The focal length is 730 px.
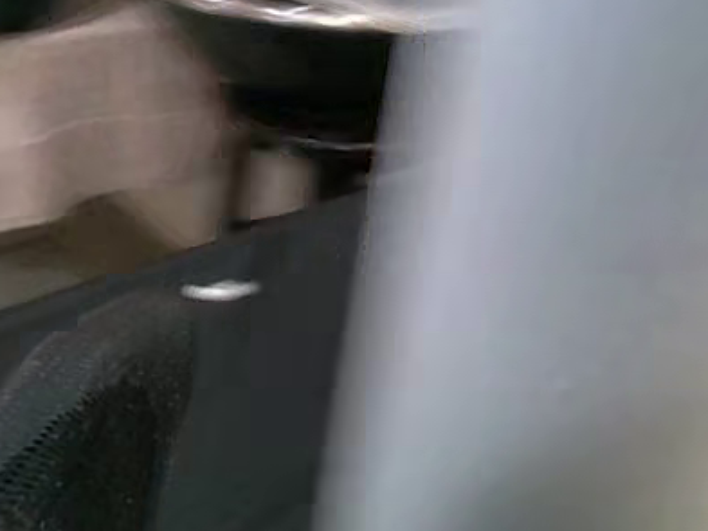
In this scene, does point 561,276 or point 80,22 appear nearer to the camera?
point 561,276

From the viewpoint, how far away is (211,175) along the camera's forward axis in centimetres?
85.7

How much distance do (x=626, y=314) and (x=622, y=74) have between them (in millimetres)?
20

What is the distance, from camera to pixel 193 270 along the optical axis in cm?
42.3

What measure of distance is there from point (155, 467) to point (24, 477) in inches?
0.70

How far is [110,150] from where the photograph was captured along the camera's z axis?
794 mm

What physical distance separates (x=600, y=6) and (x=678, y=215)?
0.018 metres

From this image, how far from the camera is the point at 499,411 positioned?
6.6 centimetres

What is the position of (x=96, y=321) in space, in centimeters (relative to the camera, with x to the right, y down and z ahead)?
(-2.8, 0.6, 7.9)

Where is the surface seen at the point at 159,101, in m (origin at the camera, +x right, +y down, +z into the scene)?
(-0.219, -0.185, 0.820)

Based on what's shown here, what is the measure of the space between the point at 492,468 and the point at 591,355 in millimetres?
15

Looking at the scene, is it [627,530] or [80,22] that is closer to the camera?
[627,530]

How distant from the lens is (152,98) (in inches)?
31.97

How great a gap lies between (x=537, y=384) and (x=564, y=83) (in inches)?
1.03

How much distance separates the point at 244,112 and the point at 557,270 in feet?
2.492

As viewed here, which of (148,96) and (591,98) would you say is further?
(148,96)

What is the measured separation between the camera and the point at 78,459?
6.9 centimetres

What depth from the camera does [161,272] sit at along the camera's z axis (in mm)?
421

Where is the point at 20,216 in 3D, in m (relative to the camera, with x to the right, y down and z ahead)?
(-0.332, -0.049, 0.733)

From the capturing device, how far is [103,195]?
80.6 centimetres

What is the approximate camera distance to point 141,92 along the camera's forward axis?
2.634 feet
